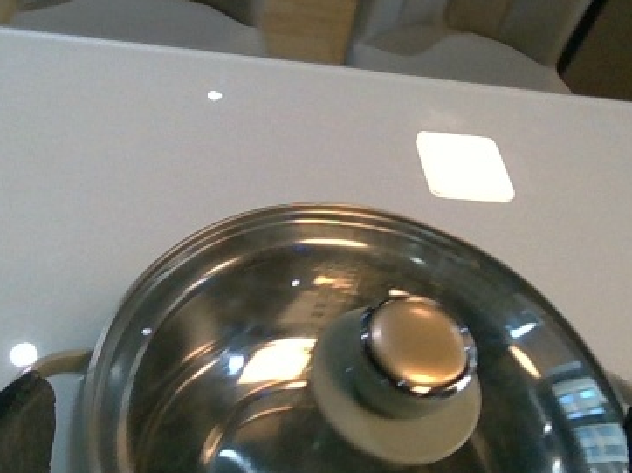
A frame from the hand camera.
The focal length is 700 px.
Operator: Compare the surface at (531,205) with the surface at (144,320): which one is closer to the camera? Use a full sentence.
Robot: Between the surface at (531,205) and the surface at (144,320), the one more in the foreground is the surface at (144,320).
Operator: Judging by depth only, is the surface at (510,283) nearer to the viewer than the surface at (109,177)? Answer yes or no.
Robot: Yes
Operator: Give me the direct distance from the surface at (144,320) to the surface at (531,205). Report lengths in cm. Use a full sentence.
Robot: In the real scene, the surface at (144,320) and the surface at (531,205) are separated by 44.3 cm, point to point.
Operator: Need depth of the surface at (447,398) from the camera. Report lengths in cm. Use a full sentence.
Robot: The distance from the camera to the surface at (447,398) is 25.5 cm.
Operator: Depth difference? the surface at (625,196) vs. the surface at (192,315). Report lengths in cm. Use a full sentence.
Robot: Seen from the camera, the surface at (625,196) lies further off than the surface at (192,315) by about 36.1 cm.
